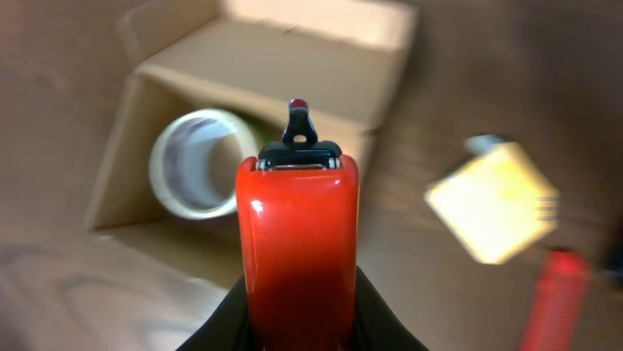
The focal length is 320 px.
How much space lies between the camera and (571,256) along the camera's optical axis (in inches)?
10.94

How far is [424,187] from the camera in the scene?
0.303 meters

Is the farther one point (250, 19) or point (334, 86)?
point (250, 19)

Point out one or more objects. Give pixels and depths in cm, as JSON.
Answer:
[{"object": "box", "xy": [254, 72], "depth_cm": 25.7}, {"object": "roll", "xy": [196, 165], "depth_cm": 31.0}]

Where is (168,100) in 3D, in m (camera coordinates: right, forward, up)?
(-0.130, 0.292, 0.068)

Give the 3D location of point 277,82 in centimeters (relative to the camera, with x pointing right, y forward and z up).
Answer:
(-2.4, 24.9, 7.2)

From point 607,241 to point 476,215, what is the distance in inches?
4.57

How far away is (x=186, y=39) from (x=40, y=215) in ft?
0.932

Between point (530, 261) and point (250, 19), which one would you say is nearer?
point (530, 261)

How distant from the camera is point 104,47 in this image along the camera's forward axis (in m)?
0.374

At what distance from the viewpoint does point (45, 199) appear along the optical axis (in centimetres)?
37.5

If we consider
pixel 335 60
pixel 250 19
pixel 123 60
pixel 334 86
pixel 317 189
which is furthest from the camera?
pixel 123 60

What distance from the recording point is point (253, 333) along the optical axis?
6.5 centimetres

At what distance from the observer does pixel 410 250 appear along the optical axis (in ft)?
0.992

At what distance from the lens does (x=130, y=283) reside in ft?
1.148

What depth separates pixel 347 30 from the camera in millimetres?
313

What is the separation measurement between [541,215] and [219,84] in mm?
290
